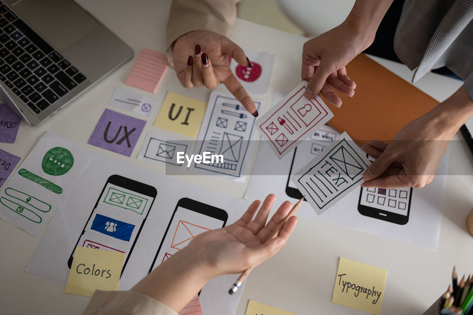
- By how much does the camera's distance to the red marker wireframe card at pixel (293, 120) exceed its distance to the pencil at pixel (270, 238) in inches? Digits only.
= 4.4
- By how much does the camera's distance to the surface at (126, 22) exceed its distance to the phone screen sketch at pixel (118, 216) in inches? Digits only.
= 5.9
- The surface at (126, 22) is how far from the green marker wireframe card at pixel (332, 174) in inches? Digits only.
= 19.3
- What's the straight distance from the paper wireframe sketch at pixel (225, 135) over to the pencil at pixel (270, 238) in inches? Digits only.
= 8.7
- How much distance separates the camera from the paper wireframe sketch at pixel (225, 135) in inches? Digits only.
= 27.9
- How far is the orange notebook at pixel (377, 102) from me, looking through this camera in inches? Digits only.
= 28.4
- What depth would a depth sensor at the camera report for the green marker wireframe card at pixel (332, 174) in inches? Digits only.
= 25.2
